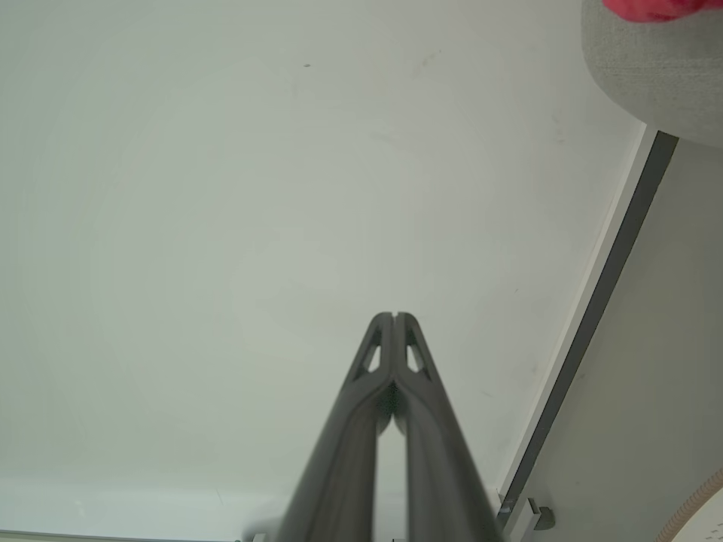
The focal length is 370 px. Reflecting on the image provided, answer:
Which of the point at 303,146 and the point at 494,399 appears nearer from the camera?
the point at 303,146

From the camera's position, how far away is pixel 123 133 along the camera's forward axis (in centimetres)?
58.9

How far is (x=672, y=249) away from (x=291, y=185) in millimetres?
632

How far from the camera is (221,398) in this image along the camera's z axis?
0.83 meters

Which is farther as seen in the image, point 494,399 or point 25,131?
point 494,399

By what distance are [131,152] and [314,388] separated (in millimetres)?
548

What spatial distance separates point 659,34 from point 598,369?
2.227 ft

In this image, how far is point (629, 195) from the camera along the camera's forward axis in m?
0.59

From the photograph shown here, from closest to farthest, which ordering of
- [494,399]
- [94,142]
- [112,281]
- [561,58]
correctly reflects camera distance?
[561,58], [94,142], [112,281], [494,399]

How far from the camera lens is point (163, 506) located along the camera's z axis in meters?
1.03

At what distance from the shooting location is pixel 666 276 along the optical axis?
0.56 meters

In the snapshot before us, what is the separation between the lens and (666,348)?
21.23 inches

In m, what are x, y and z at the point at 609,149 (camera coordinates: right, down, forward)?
(0.402, -0.200, 0.568)

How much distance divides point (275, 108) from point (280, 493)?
0.96 meters

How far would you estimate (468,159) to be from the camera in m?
0.58

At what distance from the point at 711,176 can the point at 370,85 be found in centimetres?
51.9

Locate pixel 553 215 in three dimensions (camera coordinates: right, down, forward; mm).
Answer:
(335, -99, 620)

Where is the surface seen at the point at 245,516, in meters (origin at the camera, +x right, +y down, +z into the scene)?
(-0.344, 0.718, 1.049)

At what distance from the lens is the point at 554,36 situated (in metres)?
0.51

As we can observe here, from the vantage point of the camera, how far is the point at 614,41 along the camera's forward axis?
0.26 meters

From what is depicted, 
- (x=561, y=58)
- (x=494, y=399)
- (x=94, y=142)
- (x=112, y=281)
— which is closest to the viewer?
(x=561, y=58)

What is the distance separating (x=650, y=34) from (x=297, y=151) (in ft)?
1.54
